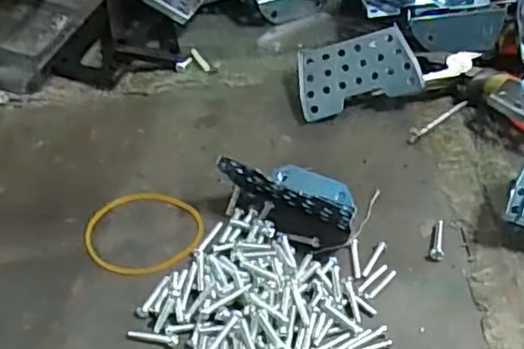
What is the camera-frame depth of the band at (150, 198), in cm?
31.9
